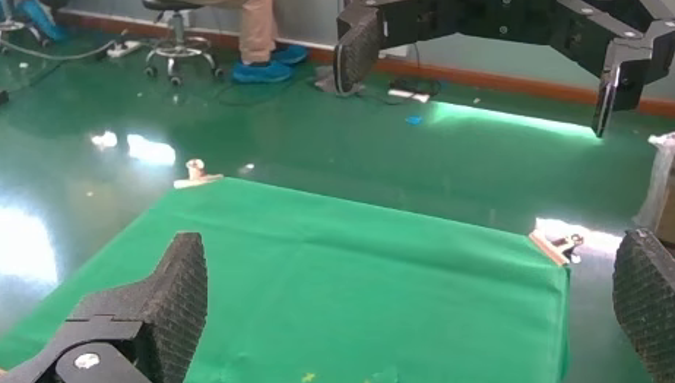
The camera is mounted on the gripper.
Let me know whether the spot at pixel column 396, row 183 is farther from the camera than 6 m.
No
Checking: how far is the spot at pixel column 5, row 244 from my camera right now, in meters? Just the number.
2.243
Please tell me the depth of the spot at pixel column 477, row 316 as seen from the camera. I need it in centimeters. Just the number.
74.1
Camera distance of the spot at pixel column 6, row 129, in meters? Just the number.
3.022
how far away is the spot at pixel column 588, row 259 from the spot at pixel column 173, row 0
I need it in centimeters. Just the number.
217.8
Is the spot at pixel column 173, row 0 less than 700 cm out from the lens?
Yes
